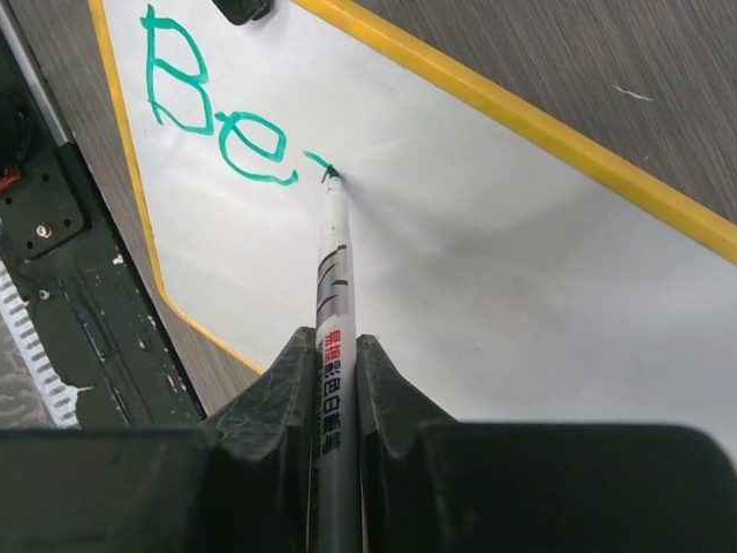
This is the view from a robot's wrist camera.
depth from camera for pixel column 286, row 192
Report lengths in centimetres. about 19 cm
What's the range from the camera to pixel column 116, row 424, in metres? about 0.40 m
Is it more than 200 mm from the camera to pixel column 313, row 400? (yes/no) no
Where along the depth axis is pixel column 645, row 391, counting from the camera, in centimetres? about 16 cm
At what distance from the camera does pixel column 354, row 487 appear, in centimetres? about 10 cm
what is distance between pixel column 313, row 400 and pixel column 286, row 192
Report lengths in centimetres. about 10 cm
